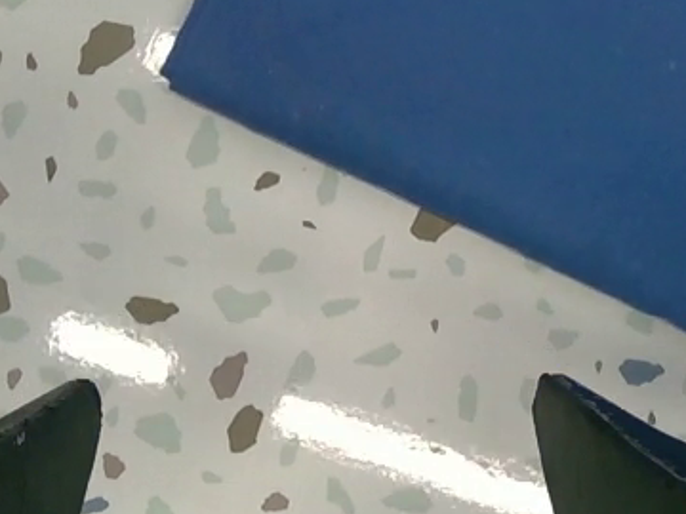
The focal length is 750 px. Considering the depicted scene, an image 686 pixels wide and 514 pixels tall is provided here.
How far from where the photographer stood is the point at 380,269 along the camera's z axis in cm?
29.5

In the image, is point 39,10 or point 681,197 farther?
point 681,197

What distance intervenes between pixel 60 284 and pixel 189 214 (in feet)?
0.185

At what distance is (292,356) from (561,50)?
16.0cm

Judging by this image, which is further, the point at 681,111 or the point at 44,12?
the point at 681,111

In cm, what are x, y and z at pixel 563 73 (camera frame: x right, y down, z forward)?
(8.6, -7.2, 28.8)

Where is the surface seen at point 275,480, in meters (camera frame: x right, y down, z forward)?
(-0.028, 0.091, 0.302)

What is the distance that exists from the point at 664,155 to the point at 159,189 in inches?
7.87

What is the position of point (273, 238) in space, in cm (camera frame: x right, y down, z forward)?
(-2.7, -0.7, 29.0)

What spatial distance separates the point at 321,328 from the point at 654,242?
14.0 cm

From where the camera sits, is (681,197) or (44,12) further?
(681,197)

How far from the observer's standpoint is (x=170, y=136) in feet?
0.926

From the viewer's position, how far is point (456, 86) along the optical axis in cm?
28.6

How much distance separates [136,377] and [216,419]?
0.117ft

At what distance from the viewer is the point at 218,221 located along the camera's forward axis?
0.944 ft

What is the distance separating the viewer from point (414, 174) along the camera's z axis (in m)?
0.288

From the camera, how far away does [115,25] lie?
0.904ft

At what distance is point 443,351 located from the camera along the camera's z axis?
0.301 m

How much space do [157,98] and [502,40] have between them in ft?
0.437

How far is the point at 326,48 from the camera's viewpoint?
277 mm

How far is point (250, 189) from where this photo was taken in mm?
287
